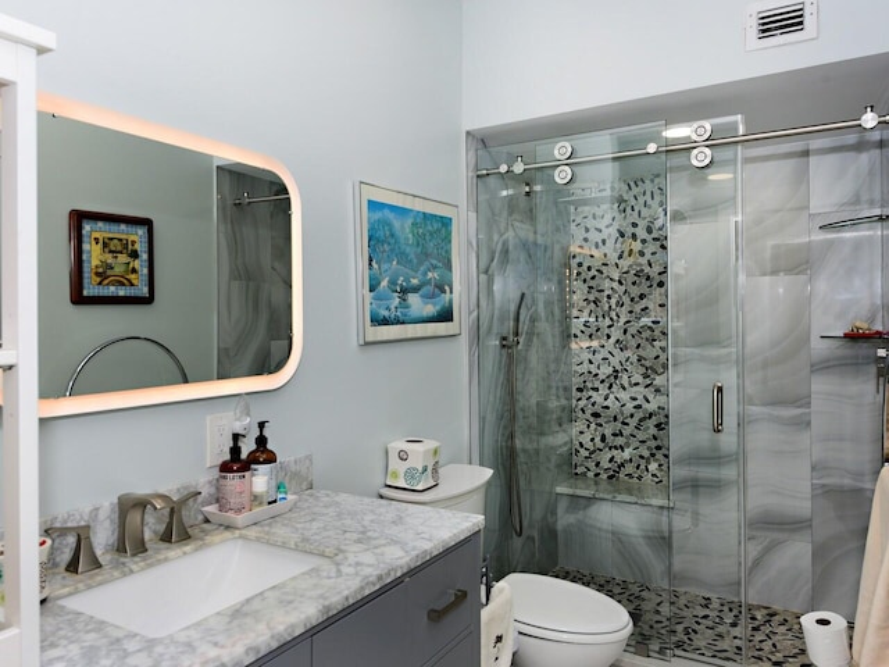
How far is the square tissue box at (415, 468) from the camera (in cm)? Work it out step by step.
Endpoints: (386, 464), (440, 464)
True size ≈ 18.8 cm
Apparent size = 440 - 386 = 54 px
Focal length ≈ 670 px
Distance from the camera = focal length * true size / apparent size = 670 * 18.8 / 54 = 233.3 cm
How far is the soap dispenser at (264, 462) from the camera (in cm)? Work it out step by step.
Endpoints: (257, 424), (276, 498)
True size ≈ 19.8 cm
Apparent size = sqrt((276 - 257)^2 + (498 - 424)^2) = 76 px
Distance from the camera = focal length * true size / apparent size = 670 * 19.8 / 76 = 174.6 cm
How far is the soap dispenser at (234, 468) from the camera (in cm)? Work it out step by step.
Endpoints: (234, 432), (234, 515)
True size ≈ 20.1 cm
Apparent size = 515 - 432 = 83 px
Distance from the camera = focal length * true size / apparent size = 670 * 20.1 / 83 = 162.3 cm
